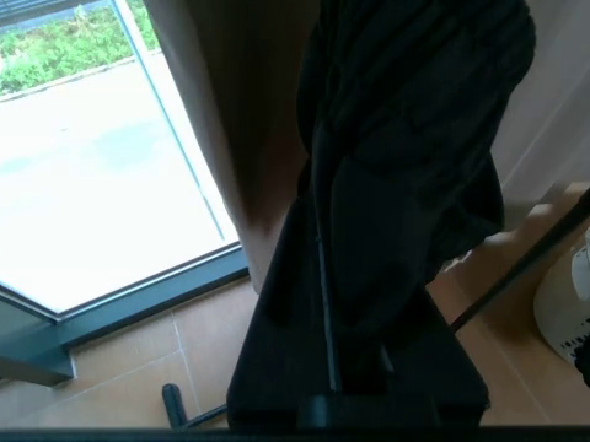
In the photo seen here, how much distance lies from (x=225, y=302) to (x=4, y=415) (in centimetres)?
67.0

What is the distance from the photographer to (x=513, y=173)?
0.844 meters

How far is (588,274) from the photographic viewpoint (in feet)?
3.235

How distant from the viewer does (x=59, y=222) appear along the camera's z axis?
0.873 m

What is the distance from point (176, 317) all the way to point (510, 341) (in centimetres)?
100.9

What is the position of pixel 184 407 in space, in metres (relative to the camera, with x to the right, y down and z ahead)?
(-0.303, 0.513, 1.097)

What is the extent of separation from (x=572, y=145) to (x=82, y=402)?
1.376 meters

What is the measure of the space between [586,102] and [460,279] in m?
0.698

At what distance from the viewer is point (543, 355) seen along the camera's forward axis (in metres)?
1.134

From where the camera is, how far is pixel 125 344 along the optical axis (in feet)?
3.928

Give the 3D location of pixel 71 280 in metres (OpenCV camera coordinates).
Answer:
(-0.602, 0.161, 1.082)

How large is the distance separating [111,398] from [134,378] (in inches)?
3.01

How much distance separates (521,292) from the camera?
1.233m

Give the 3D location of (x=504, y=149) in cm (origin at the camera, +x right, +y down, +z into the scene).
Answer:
(40.9, -14.1, 76.7)

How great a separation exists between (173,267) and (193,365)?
0.962 feet

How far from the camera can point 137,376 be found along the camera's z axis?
3.770 feet

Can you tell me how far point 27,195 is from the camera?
0.784 metres

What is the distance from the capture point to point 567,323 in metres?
1.040
